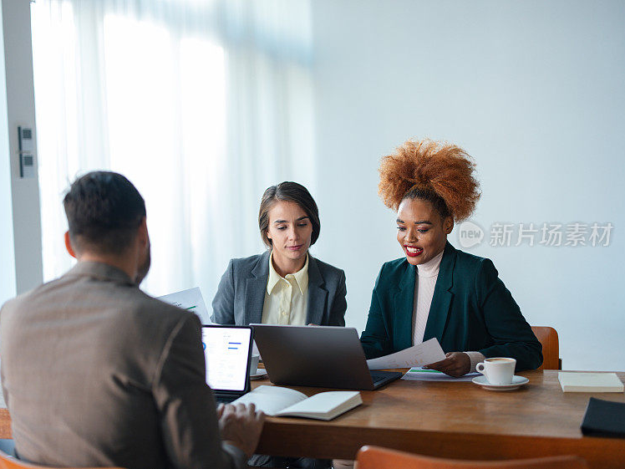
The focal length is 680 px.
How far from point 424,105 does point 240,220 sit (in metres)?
1.64

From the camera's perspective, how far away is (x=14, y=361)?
4.48ft

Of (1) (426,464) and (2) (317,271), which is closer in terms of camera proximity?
(1) (426,464)

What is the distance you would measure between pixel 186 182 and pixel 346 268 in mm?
1513

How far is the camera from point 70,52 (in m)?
3.70

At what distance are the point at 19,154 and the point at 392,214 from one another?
2794 millimetres

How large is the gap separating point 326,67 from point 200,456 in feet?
14.8

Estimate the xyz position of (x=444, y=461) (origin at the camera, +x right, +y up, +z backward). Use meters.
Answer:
(0.24, -0.41, -1.23)

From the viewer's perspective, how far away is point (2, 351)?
140cm

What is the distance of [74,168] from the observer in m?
3.74

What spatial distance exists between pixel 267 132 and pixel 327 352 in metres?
3.56

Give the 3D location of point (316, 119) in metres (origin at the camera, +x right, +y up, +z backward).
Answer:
(0.03, 0.92, -5.45)

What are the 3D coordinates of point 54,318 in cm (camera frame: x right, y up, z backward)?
(-50, -17, -133)

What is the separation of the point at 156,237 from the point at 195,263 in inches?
16.4

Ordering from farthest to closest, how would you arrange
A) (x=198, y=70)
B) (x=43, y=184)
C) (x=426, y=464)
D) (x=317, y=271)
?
(x=198, y=70), (x=43, y=184), (x=317, y=271), (x=426, y=464)

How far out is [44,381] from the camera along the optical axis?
1.33m

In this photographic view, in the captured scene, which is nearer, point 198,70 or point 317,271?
point 317,271

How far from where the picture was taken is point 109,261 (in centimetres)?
139

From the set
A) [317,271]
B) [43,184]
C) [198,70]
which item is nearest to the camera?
[317,271]

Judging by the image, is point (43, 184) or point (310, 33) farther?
point (310, 33)

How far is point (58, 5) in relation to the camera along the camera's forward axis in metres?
3.67

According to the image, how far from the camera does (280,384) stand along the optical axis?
2.11 meters

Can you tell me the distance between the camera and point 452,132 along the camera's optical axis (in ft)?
16.7
